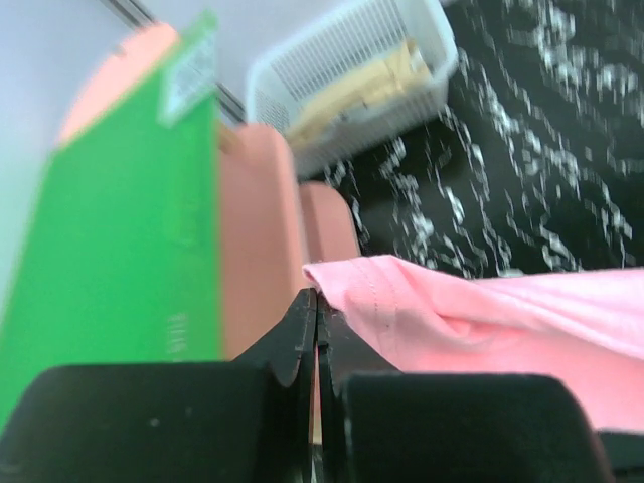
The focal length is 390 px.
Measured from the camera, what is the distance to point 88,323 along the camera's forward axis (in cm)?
23.5

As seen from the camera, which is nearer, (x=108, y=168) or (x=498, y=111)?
(x=108, y=168)

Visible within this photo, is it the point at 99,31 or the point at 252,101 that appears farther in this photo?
the point at 252,101

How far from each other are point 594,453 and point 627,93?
0.612m

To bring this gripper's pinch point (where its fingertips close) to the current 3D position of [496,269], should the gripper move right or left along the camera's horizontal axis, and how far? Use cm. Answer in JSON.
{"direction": "right", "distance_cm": 21.7}

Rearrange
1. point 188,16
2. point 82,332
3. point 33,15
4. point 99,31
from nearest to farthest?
point 82,332 → point 33,15 → point 99,31 → point 188,16

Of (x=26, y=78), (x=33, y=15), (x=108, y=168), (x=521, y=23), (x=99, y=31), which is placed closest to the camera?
(x=108, y=168)

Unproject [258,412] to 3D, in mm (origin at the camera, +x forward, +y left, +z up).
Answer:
(37, 6, -16)

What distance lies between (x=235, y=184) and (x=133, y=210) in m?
0.240

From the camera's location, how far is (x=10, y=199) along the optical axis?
1.162 ft

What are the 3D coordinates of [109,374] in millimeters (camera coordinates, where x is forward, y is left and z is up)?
(33, 18, -11)

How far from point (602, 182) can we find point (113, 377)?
558 millimetres

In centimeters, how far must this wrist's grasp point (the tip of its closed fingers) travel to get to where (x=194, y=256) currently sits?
8.6

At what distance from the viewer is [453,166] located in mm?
568

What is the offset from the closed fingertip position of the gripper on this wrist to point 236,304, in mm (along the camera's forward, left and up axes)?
(268, 90, -44)

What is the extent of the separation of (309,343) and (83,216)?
27.2 cm

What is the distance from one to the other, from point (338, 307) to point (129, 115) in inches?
11.22

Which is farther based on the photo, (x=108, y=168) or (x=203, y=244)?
(x=108, y=168)

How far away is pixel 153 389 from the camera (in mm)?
32

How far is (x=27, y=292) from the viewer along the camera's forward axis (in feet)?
0.966

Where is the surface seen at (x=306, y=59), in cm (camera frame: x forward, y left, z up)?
(73.7, 3.2, 35.0)

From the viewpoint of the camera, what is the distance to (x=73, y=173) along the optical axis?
332 mm

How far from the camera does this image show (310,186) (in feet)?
2.149

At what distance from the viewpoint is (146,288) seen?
215 millimetres

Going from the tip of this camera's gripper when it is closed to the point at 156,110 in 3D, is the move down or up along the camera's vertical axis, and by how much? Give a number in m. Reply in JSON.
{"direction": "up", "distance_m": 0.121}

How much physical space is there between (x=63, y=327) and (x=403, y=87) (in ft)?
1.517

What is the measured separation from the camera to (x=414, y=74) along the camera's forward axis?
520mm
